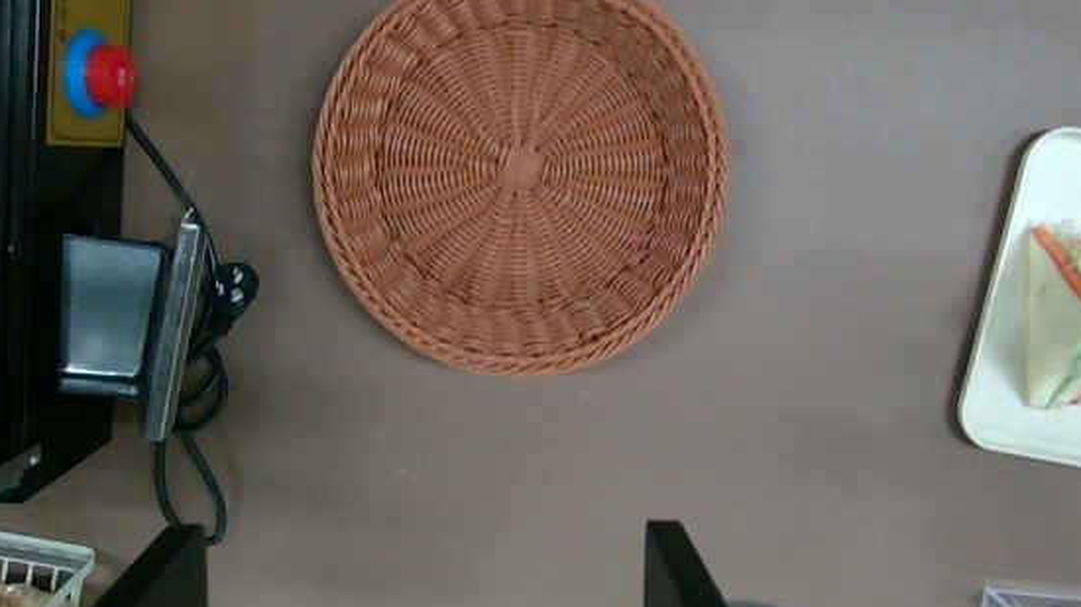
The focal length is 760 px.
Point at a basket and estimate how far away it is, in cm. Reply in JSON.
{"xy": [519, 144], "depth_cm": 57.0}
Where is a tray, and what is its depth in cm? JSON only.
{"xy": [1080, 173], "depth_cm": 60.4}
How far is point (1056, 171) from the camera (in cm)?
60.3
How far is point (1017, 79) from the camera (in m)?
0.60
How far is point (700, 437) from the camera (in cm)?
61.1
